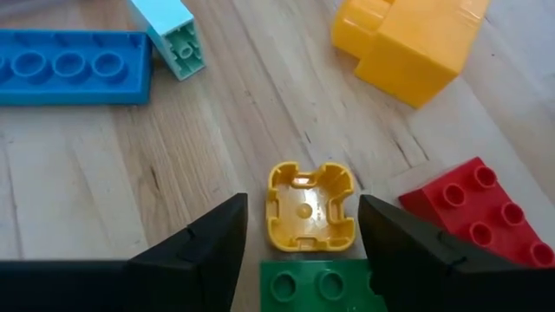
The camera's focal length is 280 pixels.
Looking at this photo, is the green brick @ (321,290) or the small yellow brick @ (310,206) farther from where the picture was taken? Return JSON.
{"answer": "small yellow brick"}

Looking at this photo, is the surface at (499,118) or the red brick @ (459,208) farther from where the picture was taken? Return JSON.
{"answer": "surface at (499,118)"}

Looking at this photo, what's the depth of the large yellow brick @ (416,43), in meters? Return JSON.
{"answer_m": 0.119}

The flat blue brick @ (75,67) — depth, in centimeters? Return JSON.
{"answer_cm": 12.6}

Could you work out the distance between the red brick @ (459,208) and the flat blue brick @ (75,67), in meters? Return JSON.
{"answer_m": 0.173}

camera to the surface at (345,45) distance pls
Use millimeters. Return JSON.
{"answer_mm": 139}

